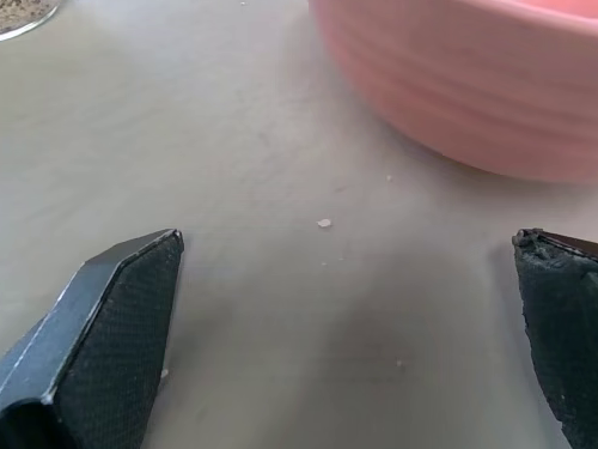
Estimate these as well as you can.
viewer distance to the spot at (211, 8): 17.6cm.
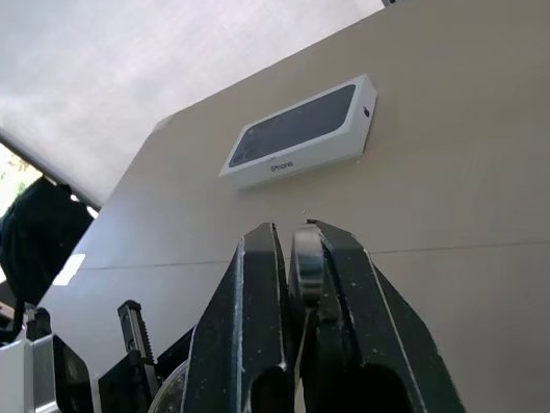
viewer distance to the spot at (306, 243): 7.3cm.
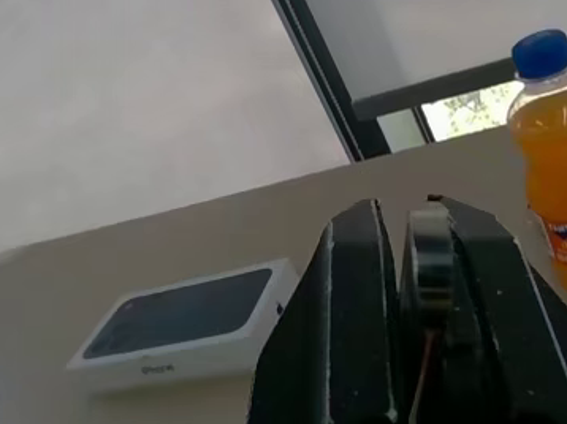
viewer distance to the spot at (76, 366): 51.5cm.
